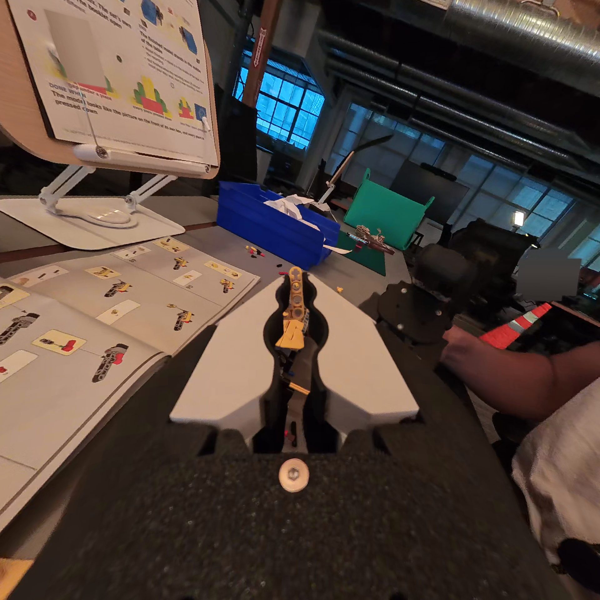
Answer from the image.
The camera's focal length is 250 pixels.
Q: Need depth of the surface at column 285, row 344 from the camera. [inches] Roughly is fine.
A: 10 inches.
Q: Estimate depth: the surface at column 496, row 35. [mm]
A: Roughly 2507 millimetres.
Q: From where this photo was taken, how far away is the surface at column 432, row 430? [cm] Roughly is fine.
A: Approximately 6 centimetres.
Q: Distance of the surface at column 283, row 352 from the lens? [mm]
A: Its depth is about 287 millimetres.
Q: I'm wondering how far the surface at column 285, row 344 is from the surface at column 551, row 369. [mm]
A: 402 millimetres or so.
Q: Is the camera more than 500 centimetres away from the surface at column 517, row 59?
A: No.
